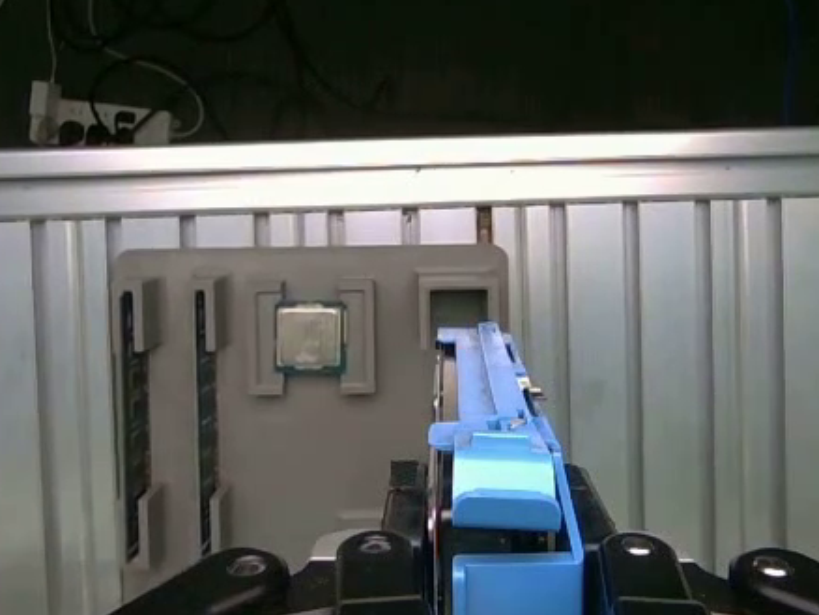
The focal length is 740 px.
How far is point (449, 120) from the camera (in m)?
1.244
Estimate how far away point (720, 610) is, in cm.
10.5
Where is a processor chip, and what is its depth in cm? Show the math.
Location: (307, 337)
Edge pixels: (275, 338), (343, 338)
Apparent span = 343 - 275 = 68 px
Actual span ≈ 3.5 cm
Depth = focal length · actual span / apparent span = 740 · 3.5 / 68 = 38.1 cm
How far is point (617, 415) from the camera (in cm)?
40.7
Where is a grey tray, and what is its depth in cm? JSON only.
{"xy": [318, 470], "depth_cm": 39.1}
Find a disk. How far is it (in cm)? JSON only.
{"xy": [483, 387], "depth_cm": 18.1}
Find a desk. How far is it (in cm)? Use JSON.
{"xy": [790, 369], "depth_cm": 40.9}
